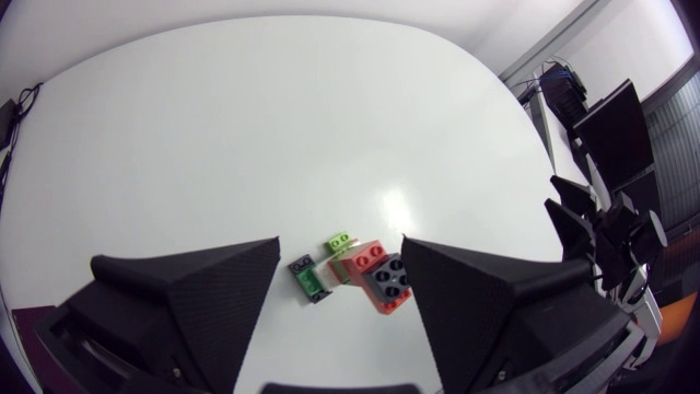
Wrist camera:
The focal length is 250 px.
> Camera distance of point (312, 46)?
It's about 48.6 centimeters away.
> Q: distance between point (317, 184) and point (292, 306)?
Around 18.6 centimeters, point to point.
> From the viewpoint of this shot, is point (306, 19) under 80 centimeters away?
yes
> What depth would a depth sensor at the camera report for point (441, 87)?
58.0 centimeters or so.
